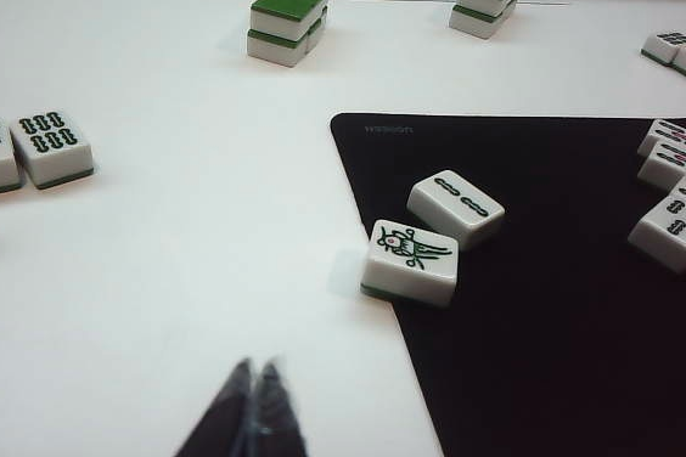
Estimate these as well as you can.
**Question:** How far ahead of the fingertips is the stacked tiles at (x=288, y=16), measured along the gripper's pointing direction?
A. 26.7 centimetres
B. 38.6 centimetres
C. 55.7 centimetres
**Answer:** B

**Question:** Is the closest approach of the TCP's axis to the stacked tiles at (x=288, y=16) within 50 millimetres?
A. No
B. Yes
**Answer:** B

